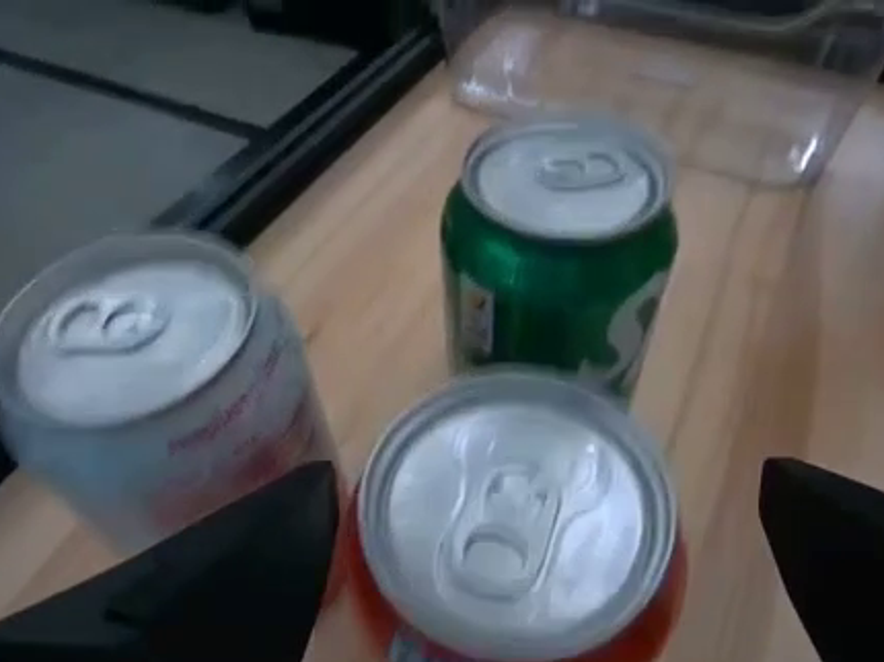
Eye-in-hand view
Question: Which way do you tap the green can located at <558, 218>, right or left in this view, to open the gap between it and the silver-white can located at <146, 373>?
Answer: Right.

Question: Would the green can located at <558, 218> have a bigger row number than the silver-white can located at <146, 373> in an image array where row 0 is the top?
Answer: No.

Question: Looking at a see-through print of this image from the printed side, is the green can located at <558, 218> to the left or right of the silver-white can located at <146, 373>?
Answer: Right.

